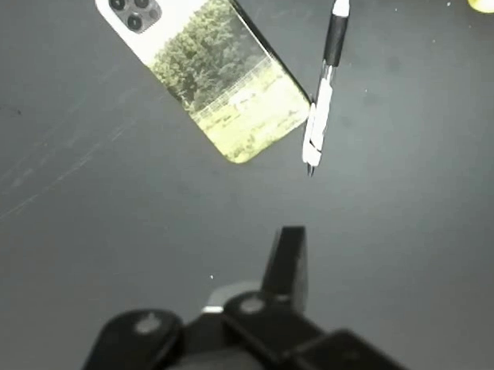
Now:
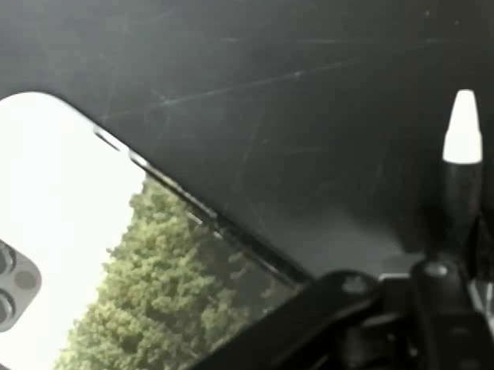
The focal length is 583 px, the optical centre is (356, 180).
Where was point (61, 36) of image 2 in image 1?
out of view
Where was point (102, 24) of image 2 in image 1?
out of view
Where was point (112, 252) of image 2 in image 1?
[194, 12]
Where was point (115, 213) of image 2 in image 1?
out of view
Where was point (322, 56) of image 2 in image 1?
out of view
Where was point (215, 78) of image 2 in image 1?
out of view
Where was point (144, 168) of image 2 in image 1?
out of view
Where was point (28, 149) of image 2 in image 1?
out of view
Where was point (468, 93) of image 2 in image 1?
out of view
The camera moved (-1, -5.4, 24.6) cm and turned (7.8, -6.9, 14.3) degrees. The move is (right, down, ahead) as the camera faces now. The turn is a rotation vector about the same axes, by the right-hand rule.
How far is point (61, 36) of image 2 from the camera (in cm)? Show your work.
In image 1: out of view, so can't triangulate
Depth by eye ≈ 15.4 cm
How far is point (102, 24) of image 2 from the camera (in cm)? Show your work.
In image 1: out of view, so can't triangulate
Depth by eye ≈ 15.4 cm
